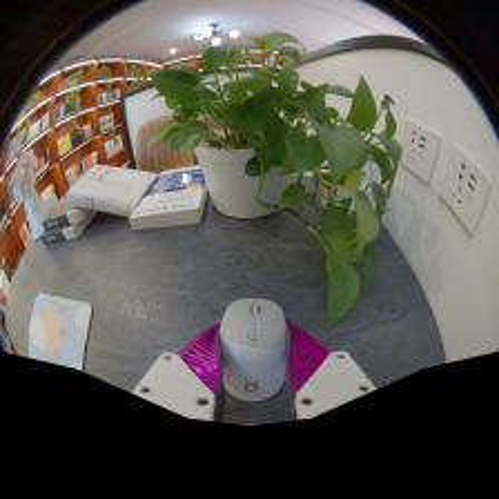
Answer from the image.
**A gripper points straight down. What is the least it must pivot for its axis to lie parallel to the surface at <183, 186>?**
Roughly 89°.

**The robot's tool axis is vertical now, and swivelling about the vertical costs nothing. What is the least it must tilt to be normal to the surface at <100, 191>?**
Roughly 22°.

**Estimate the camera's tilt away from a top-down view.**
Roughly 44°.

